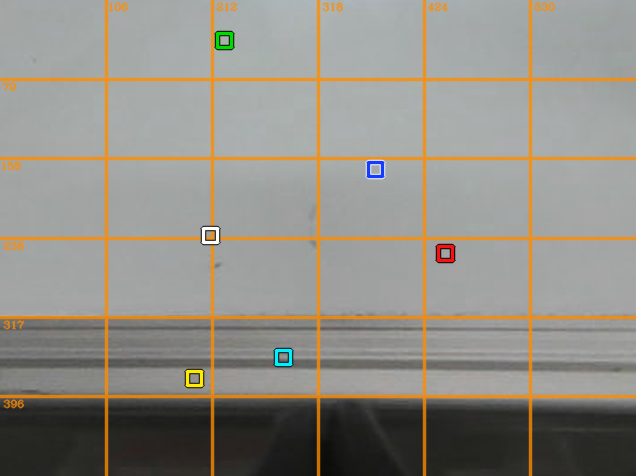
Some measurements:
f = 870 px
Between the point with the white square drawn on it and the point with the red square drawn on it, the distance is 56 mm.
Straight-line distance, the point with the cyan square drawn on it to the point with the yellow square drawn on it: 21 mm.
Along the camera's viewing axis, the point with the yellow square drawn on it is 197 mm out.
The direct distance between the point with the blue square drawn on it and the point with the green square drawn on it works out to 49 mm.
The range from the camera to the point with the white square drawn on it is 210 mm.
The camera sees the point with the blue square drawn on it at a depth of 209 mm.
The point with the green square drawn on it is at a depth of 215 mm.
